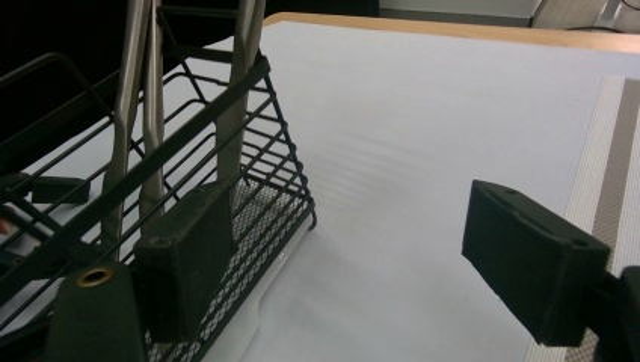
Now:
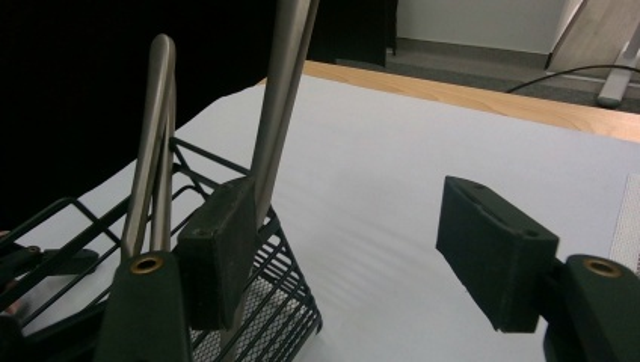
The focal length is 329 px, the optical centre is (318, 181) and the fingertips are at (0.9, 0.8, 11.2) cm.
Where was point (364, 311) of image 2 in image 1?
[356, 207]
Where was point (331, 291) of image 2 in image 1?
[322, 194]
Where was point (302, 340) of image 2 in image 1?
[294, 227]
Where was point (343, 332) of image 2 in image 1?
[337, 226]
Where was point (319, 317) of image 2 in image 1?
[312, 207]
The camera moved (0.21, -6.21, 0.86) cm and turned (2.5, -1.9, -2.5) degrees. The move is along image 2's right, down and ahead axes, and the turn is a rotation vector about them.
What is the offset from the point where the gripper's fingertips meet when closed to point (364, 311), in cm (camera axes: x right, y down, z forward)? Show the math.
Match in image 1: (356, 207)
Lens distortion: small
Without the rotation = (356, 207) rotated by (-2.5, 1.9, 2.5) degrees = (366, 224)
Parallax in y = 224 - 311 = -87 px
Pixels from centre = 224 - 181 = 43 px
Depth = (focal length * move down - pixels from centre * move ahead) / parallax = (329 * (-6.21) - 43 * 0.86) / (-87) = (-2043.09 - 36.98) / (-87) = -2080.07 / (-87) = 23.9 cm
Right of the camera = (x - centre x) * depth / focal length = (364 - 318) * 23.9 / 329 = 3.3 cm
Down from the camera = (y - centre y) * depth / focal length = (311 - 181) * 23.9 / 329 = 9.4 cm
Offset = (right, down, depth) - fingertips = (3.3, 9.4, 23.9) - (0.9, 0.8, 11.2) = (2.4, 8.6, 12.7) cm
Between the fingers? no
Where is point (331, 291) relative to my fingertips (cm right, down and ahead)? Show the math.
Match in image 1: (322, 194)
Lens distortion: small
Without the rotation = (322, 194) rotated by (-2.5, 1.9, 2.5) degrees = (332, 209)
Parallax in y = 209 - 291 = -82 px
Pixels from centre = 209 - 181 = 28 px
Depth = (focal length * move down - pixels from centre * move ahead) / parallax = (329 * (-6.21) - 28 * 0.86) / (-82) = (-2043.09 - 24.08) / (-82) = -2067.17 / (-82) = 25.2 cm
Right of the camera = (x - centre x) * depth / focal length = (331 - 318) * 25.2 / 329 = 1.0 cm
Down from the camera = (y - centre y) * depth / focal length = (291 - 181) * 25.2 / 329 = 8.4 cm
Offset = (right, down, depth) - fingertips = (1.0, 8.4, 25.2) - (0.9, 0.8, 11.2) = (0.1, 7.6, 14.0) cm
Between the fingers? no
